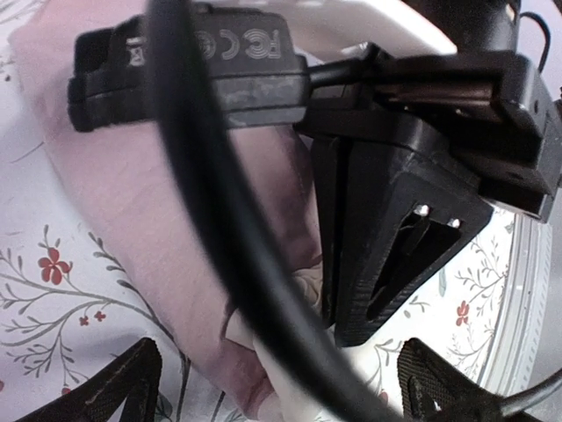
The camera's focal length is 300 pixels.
Of point <511, 309> and point <310, 411>, the one farther from the camera is point <511, 309>.
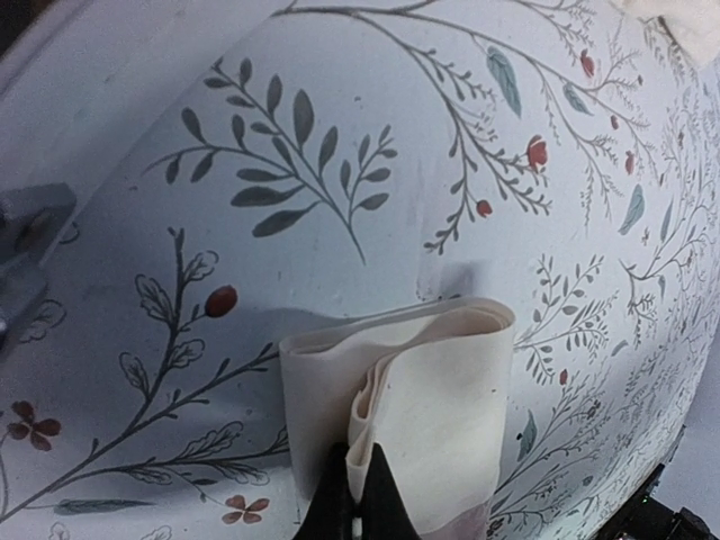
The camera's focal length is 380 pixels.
Of point <619, 438> and point <323, 173>, the one farther from the camera is point <619, 438>.
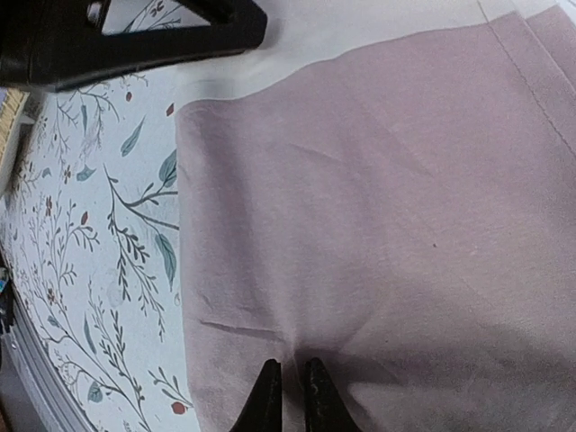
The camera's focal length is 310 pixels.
Of point <216, 166> and point <275, 372>, the one farther from the camera is point <216, 166>.
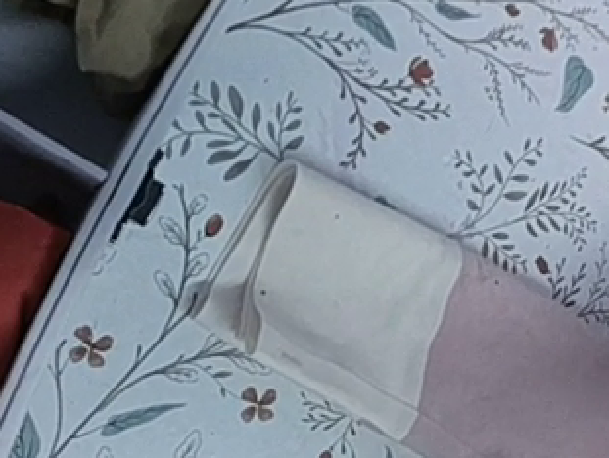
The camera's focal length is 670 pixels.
Of point <216, 175> and point <425, 85>, the one farther from the camera is point <425, 85>.
